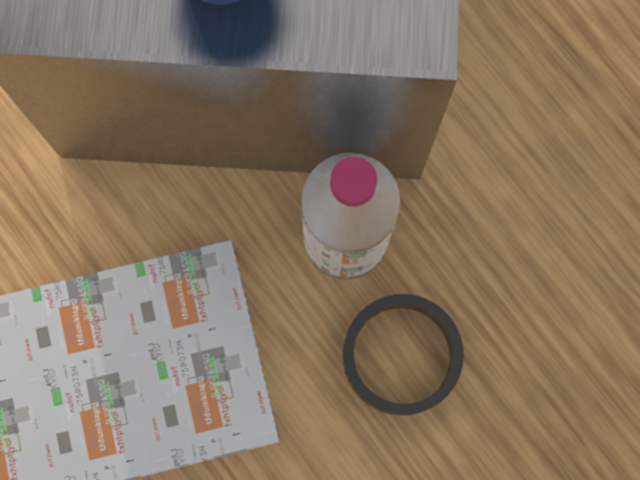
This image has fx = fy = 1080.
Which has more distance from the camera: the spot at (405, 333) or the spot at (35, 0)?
The spot at (405, 333).

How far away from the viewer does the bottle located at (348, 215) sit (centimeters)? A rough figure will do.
71 cm.

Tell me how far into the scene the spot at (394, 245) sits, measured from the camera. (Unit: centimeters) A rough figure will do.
86 cm.

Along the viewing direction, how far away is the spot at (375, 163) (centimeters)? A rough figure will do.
74 cm.

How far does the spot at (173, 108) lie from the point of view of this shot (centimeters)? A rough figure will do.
73 cm.

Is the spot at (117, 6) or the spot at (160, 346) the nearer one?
The spot at (117, 6).

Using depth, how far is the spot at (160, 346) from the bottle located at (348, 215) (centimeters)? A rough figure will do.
21 cm.

